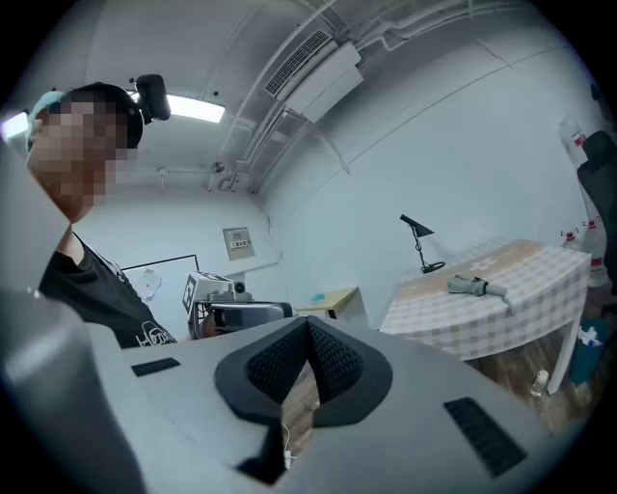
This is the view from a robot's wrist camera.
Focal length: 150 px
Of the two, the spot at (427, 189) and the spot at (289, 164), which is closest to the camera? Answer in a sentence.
In the depth comparison of the spot at (427, 189) and the spot at (289, 164), the closer one is the spot at (427, 189).
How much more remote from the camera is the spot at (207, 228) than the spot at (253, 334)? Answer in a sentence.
From the viewpoint, the spot at (207, 228) is farther than the spot at (253, 334) by approximately 2.00 m.
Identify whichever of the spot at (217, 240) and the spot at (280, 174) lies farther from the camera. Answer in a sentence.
As for the spot at (217, 240) and the spot at (280, 174), the farther away is the spot at (280, 174).
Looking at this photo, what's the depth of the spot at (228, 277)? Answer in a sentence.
Along the camera's viewing axis, the spot at (228, 277) is 2.06 m out.
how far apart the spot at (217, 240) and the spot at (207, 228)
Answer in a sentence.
The real-world distance between the spot at (217, 240) and the spot at (207, 228) is approximately 0.26 m.
